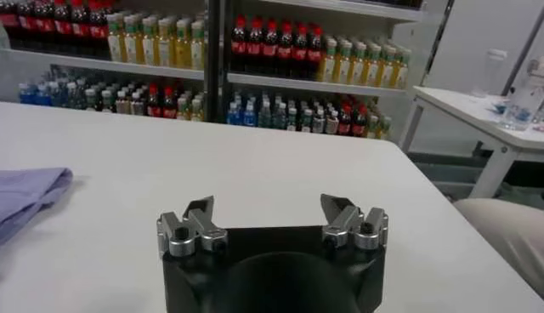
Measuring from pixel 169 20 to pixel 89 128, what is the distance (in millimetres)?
944

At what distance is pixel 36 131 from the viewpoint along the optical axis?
18.87 inches

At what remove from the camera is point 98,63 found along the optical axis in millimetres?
1241

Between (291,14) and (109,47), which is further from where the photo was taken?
(291,14)

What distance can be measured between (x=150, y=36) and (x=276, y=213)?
1.204 m

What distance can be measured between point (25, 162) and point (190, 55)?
3.309ft

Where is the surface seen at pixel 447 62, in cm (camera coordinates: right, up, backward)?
(115.4, 65.0, -186.9)

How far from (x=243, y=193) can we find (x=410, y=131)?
3.688ft

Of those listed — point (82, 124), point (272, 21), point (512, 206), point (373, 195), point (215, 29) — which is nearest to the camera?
point (373, 195)

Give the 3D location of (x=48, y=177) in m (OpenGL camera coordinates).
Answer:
(-0.293, -0.023, -0.361)

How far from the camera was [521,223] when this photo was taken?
646mm

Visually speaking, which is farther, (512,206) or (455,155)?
(455,155)

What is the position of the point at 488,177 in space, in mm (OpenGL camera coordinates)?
(656, -54, -859)

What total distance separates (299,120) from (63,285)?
1283 mm

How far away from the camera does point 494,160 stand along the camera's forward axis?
845mm

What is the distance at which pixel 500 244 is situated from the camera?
63.9cm

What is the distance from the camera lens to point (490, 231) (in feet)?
2.181

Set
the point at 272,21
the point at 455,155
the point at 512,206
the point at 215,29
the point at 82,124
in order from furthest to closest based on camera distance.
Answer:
the point at 455,155
the point at 272,21
the point at 215,29
the point at 512,206
the point at 82,124

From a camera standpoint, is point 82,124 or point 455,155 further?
point 455,155

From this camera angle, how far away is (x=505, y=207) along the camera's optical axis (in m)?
0.699

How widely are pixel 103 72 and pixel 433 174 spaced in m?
2.336

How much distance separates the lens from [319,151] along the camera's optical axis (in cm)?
54.4

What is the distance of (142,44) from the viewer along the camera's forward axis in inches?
49.74
